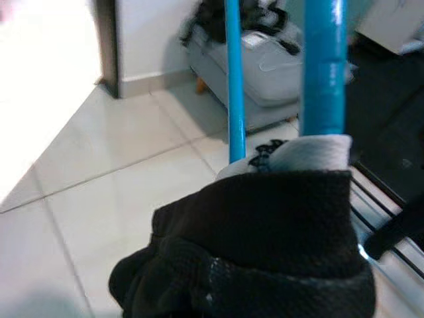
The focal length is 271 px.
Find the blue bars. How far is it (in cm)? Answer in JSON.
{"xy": [325, 66], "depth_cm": 7.5}
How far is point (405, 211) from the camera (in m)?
0.86
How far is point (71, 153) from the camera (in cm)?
102.5
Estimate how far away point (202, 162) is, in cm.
115.3
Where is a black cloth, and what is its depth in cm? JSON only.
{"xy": [265, 244], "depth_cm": 7.0}
